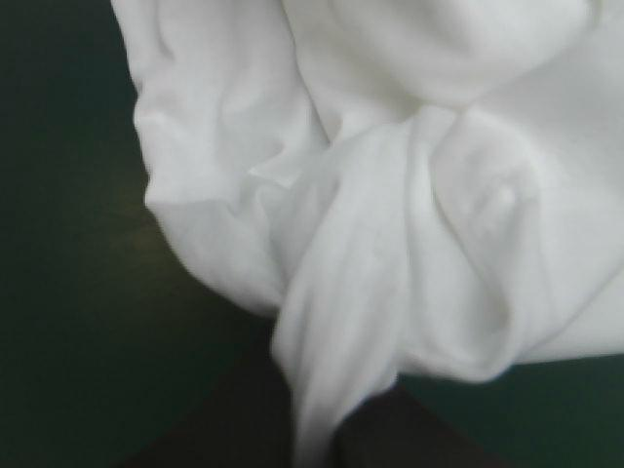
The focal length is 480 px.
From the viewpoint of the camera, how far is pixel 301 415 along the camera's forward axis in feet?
0.258

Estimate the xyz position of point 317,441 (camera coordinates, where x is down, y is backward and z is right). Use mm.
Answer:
(37, -78, 1)

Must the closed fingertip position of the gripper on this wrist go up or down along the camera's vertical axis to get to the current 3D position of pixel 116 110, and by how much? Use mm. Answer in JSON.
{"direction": "up", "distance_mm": 66}

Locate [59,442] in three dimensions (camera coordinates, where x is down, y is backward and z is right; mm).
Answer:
(93, -195, -99)

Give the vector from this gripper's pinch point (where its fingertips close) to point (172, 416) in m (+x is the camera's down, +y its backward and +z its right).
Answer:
(0.050, -0.071, -0.055)

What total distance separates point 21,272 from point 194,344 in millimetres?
70

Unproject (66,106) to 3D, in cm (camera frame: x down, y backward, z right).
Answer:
(-3.6, -16.9, -8.4)

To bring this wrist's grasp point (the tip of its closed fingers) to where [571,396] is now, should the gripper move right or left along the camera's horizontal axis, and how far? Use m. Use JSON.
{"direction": "right", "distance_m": 0.096}

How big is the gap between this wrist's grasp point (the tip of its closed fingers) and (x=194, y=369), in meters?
0.086

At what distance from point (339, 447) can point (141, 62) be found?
0.129 meters

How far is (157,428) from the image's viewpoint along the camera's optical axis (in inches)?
7.54

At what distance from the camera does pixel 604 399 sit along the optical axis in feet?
0.591

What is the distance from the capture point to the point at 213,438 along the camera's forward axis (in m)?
0.065

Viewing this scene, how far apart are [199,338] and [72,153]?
8.2 cm

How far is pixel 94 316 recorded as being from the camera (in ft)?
0.609

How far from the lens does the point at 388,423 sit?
0.069 metres

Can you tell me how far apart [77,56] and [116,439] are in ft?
0.481

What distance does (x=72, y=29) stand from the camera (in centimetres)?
16.4

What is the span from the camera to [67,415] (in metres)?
0.194

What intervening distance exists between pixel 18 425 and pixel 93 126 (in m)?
0.126

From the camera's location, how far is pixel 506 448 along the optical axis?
186mm

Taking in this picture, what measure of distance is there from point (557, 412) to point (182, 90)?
177 millimetres
